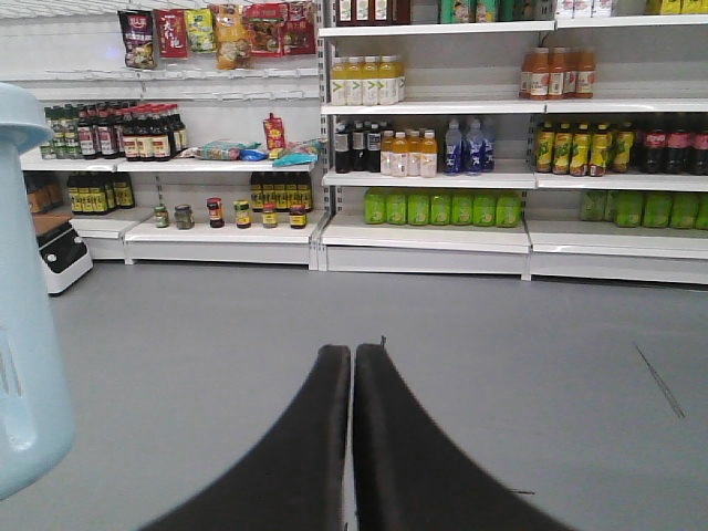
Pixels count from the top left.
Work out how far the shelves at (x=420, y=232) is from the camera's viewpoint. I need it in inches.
Approx. 97.3 in.
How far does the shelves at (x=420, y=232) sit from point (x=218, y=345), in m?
Approx. 1.037 m.
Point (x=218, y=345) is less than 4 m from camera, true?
Yes.
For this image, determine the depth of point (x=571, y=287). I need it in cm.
Approx. 226.3 cm.
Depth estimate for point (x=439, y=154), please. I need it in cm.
Approx. 249.5 cm.
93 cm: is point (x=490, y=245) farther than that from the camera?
Yes.
